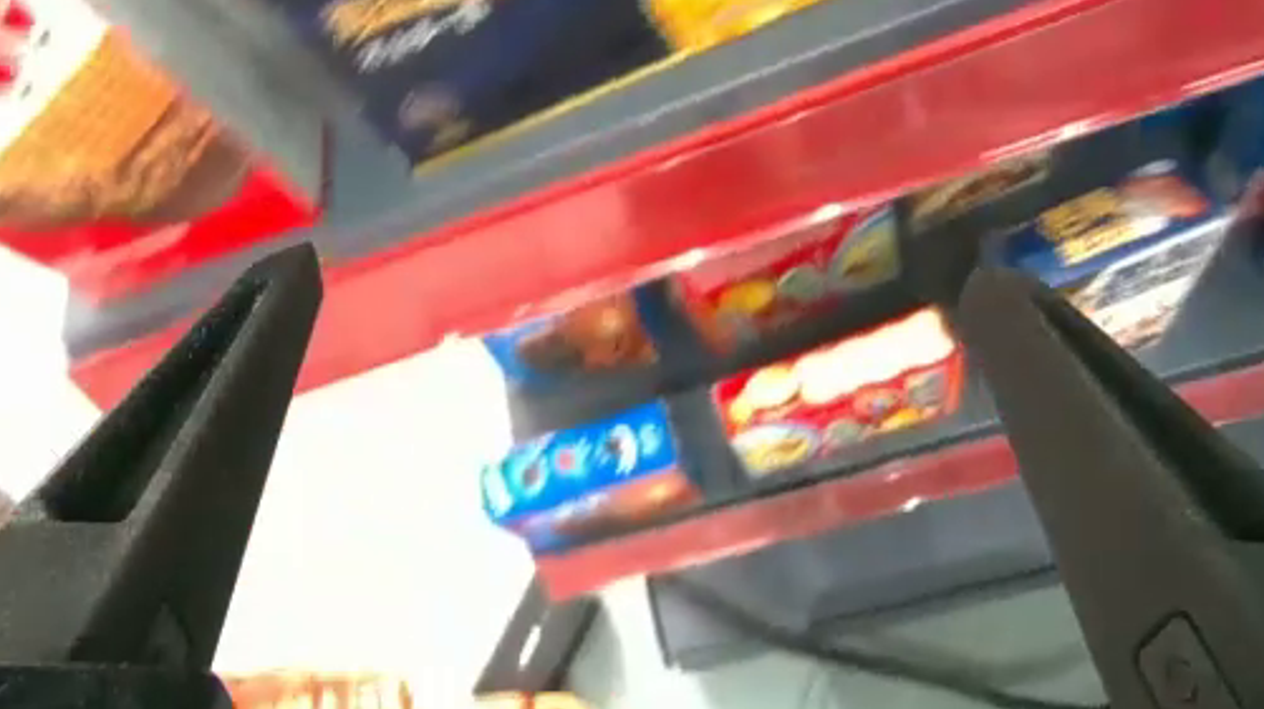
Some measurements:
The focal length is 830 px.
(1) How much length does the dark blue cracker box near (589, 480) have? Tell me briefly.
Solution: Best guess, 0.127 metres.
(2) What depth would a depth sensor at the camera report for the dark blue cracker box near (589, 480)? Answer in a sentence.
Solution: It's about 0.521 metres away.
